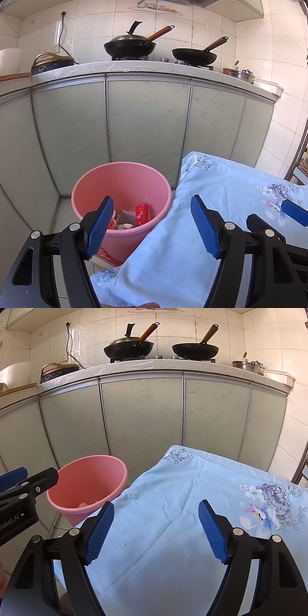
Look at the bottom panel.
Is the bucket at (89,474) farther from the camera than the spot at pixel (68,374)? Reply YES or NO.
NO

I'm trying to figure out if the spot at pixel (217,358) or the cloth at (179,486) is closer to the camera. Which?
cloth at (179,486)

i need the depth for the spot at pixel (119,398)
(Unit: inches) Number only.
24.9

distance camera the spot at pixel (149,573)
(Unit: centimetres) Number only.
16.3

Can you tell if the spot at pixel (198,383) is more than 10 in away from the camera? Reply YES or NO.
YES

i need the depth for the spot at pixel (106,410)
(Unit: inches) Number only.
25.8

